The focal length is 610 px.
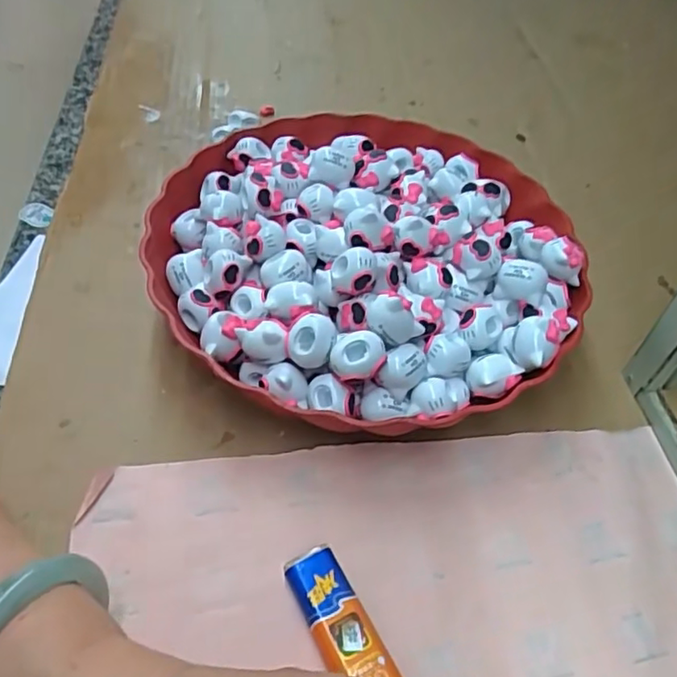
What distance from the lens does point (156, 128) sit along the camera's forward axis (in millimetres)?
482

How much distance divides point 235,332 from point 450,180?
184 mm

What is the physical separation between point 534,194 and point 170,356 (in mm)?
244

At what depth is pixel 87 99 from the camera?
1.666 ft

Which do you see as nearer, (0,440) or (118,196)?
(0,440)

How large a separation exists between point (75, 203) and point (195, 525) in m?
0.256

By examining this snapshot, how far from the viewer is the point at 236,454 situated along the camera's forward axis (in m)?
0.308

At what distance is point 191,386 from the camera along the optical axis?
1.086 feet

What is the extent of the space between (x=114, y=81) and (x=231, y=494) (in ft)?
1.304

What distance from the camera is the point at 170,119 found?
491 millimetres

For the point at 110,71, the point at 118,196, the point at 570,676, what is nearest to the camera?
the point at 570,676

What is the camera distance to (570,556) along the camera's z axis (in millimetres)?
290

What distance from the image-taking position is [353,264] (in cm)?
29.4

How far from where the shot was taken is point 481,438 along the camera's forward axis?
32.2 cm

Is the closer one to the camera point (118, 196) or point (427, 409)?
point (427, 409)

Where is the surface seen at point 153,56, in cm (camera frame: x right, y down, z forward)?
(-16.2, -24.7, 53.9)

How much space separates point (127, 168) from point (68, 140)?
6.2cm

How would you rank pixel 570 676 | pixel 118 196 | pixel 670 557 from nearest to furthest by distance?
1. pixel 570 676
2. pixel 670 557
3. pixel 118 196

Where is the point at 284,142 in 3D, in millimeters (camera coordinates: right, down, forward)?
(-34, -124, 390)

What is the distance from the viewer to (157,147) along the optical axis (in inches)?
18.28

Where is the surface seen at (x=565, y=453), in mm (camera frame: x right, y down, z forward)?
(120, 61, 324)

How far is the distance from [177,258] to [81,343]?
0.243ft
